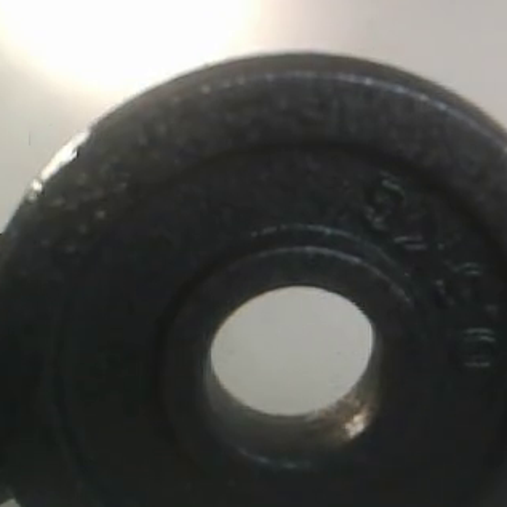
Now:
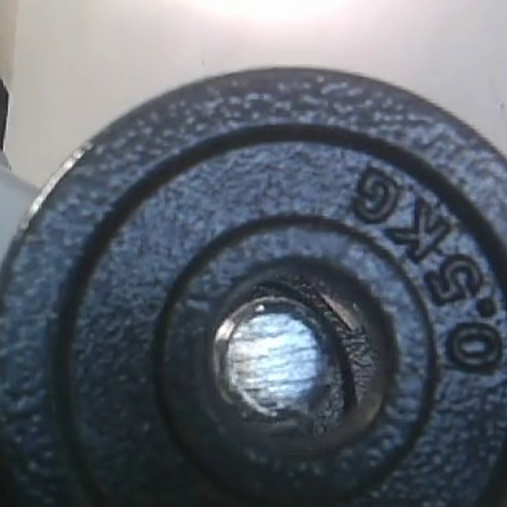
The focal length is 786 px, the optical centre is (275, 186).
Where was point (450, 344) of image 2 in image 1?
moved
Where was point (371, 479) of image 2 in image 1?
on the gripper
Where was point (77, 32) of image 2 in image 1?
out of view
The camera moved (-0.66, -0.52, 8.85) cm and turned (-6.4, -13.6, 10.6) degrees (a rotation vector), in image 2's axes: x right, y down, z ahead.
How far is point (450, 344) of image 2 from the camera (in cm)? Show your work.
In image 1: it moved, so can't triangulate
Depth by eye ≈ 9.5 cm
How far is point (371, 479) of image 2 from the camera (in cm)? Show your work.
In image 1: it moves with the camera, so can't triangulate
Depth by eye ≈ 8.0 cm
